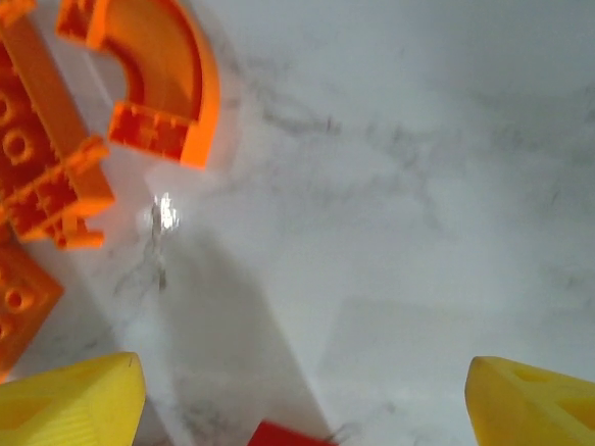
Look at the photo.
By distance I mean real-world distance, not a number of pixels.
Measure how far point 238,192 and point 282,132 are from each other. roughly 0.028 meters
For this image, determine the depth of point 238,192. roughly 0.154 meters
does the camera sit more than 0.06 meters from point 438,300
True or false? true
Depth estimate for point 282,132, please. roughly 0.150 meters
Give me the range from the camera to point 345,105. roughly 0.144 meters
Let me know whether point 409,303 is farther from the camera than 0.2 meters. True or false? false
